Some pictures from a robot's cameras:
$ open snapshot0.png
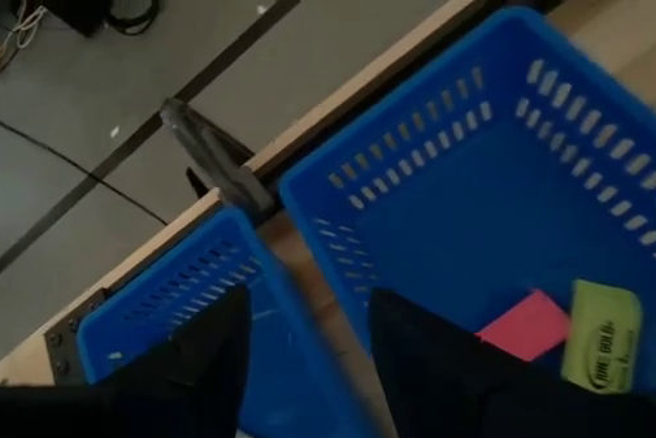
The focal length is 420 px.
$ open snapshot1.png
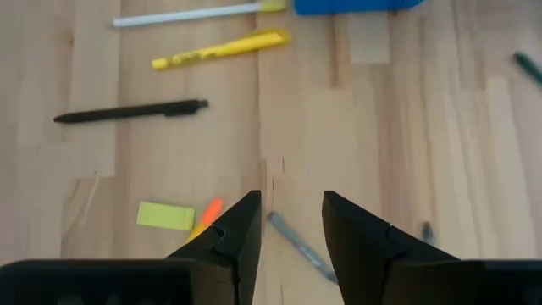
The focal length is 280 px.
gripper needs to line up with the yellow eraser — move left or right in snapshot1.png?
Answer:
Left
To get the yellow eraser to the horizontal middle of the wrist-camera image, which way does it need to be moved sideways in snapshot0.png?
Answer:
Left
